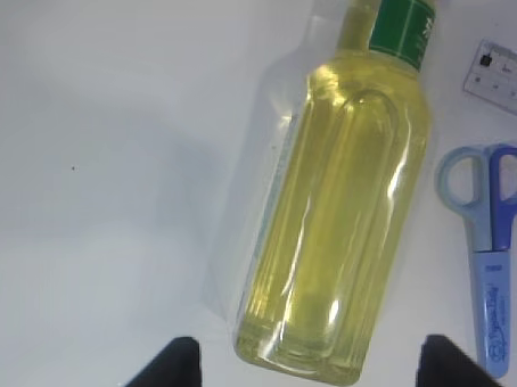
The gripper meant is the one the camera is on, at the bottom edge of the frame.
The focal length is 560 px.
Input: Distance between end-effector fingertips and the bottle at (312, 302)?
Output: 11.9 cm
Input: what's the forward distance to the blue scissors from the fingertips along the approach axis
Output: 17.9 cm
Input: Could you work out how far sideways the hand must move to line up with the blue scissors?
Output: Right 9.7 cm
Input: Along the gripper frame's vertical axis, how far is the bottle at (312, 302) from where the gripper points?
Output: Down 4.2 cm
